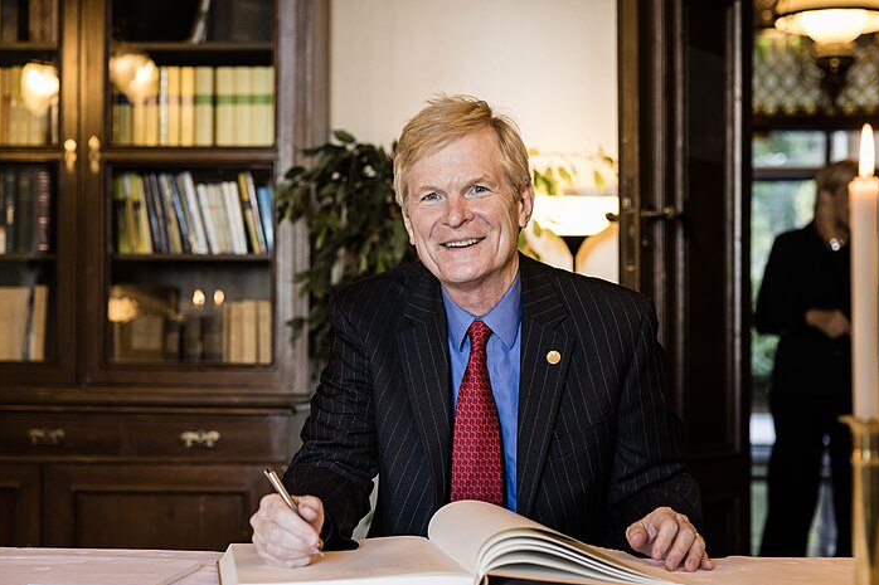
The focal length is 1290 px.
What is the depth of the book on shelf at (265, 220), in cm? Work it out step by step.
Endpoints: (263, 186), (269, 254)
Actual size ≈ 21.2 cm
Apparent size = sqrt((269 - 263)^2 + (254 - 186)^2) = 68 px
Depth = focal length * actual size / apparent size = 1290 * 21.2 / 68 = 402.2 cm
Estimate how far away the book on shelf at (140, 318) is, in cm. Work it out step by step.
Endpoints: (144, 286), (144, 362)
Actual size ≈ 23.8 cm
Apparent size = 362 - 286 = 76 px
Depth = focal length * actual size / apparent size = 1290 * 23.8 / 76 = 404.0 cm
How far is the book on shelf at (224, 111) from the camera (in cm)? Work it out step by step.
Endpoints: (225, 67), (224, 146)
Actual size ≈ 24.6 cm
Apparent size = sqrt((225 - 224)^2 + (146 - 67)^2) = 79 px
Depth = focal length * actual size / apparent size = 1290 * 24.6 / 79 = 401.7 cm
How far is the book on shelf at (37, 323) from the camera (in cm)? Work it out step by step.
Endpoints: (40, 284), (34, 361)
Actual size ≈ 24.3 cm
Apparent size = sqrt((40 - 34)^2 + (361 - 284)^2) = 77 px
Depth = focal length * actual size / apparent size = 1290 * 24.3 / 77 = 407.1 cm
